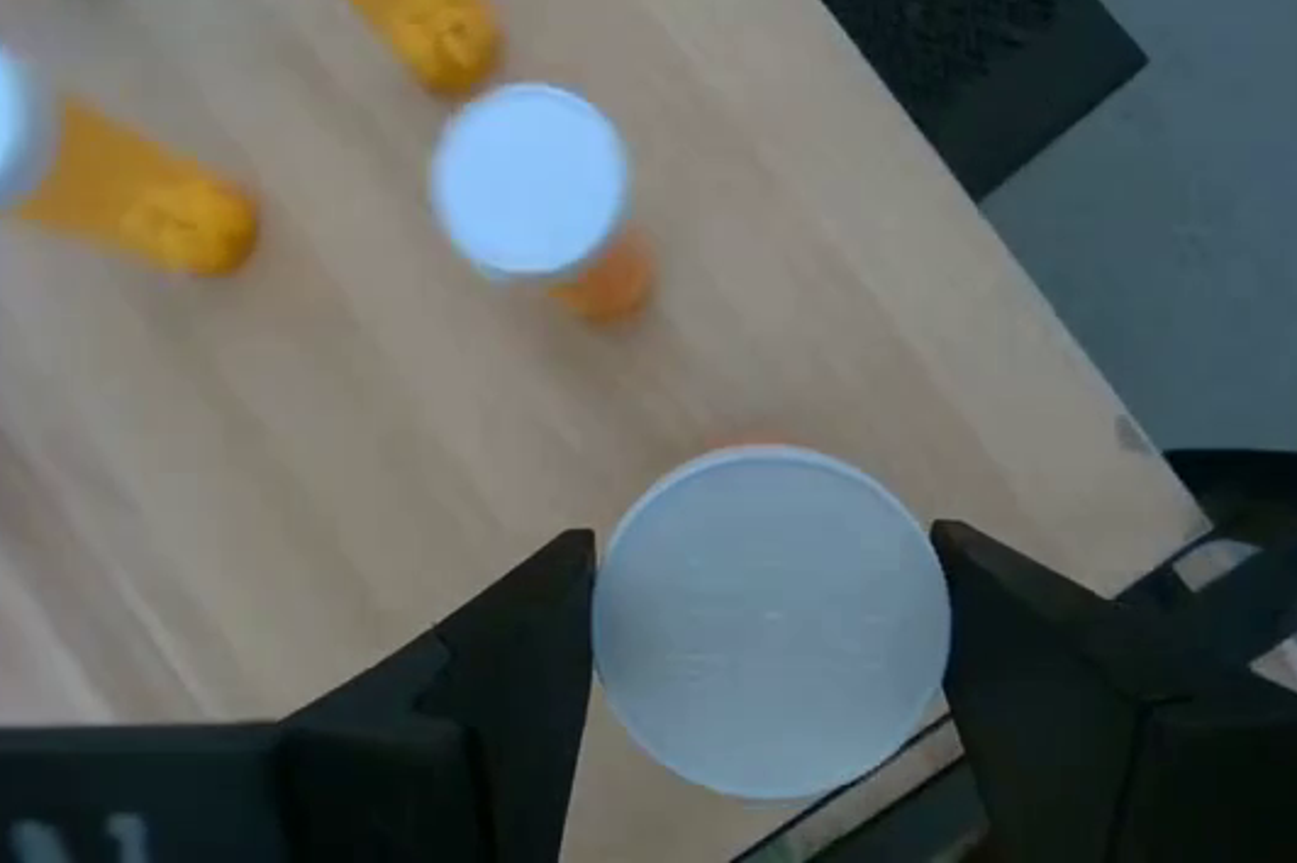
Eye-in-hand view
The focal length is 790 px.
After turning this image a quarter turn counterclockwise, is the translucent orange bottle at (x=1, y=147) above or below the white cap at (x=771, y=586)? below
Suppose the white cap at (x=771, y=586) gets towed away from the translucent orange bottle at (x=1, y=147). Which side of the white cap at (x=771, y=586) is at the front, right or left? right
